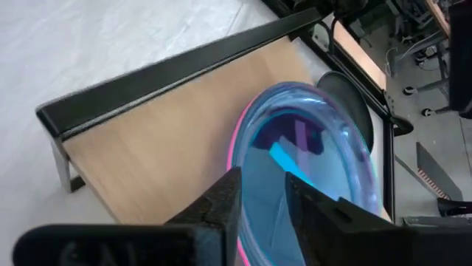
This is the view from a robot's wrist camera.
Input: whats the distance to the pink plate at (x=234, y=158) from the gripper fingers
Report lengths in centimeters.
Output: approximately 2.8 centimeters
